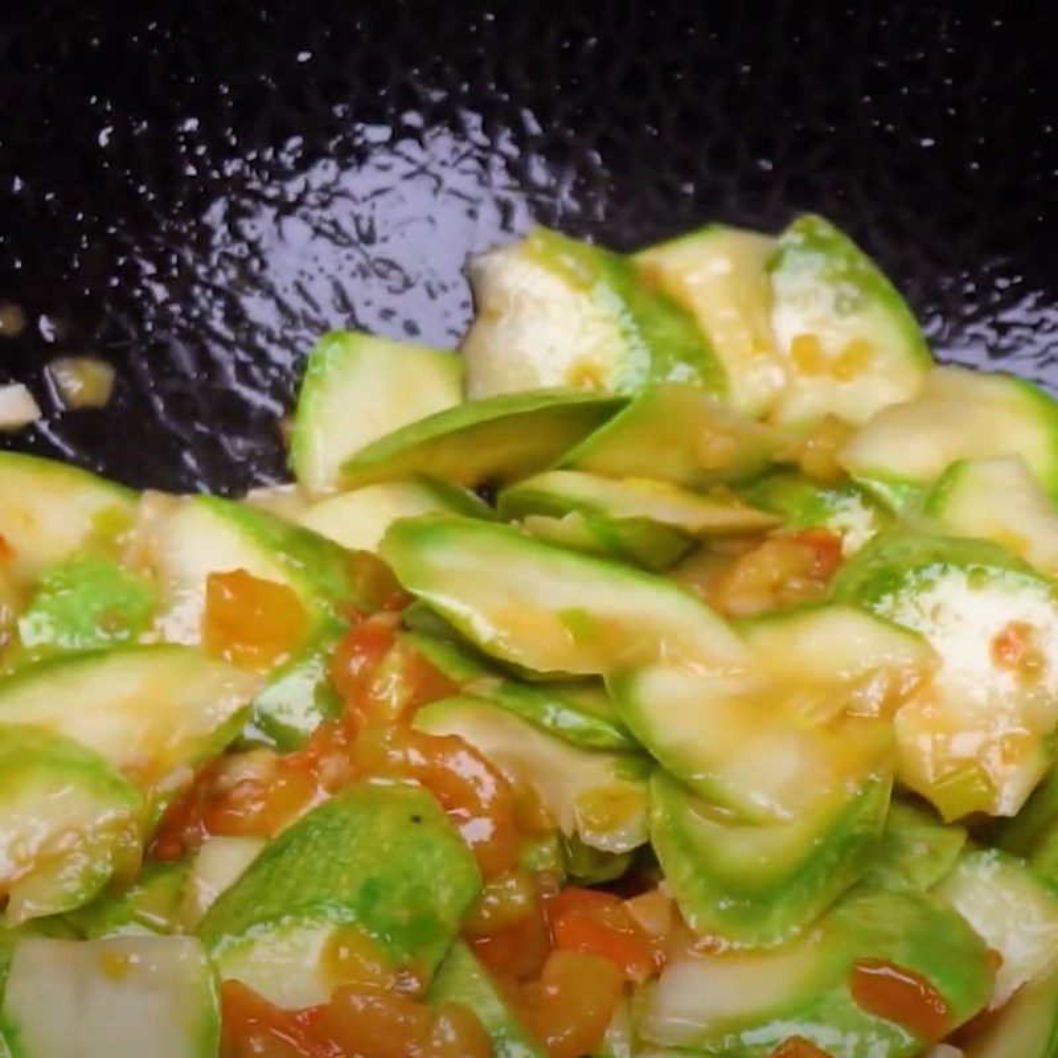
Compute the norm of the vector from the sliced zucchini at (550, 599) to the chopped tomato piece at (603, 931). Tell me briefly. About 47 millimeters.
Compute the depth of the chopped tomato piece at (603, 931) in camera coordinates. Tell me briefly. 342 millimeters.
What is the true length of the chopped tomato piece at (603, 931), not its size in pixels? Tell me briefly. Around 18 millimeters long.
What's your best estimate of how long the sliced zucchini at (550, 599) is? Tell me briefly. Estimated 53 millimeters.
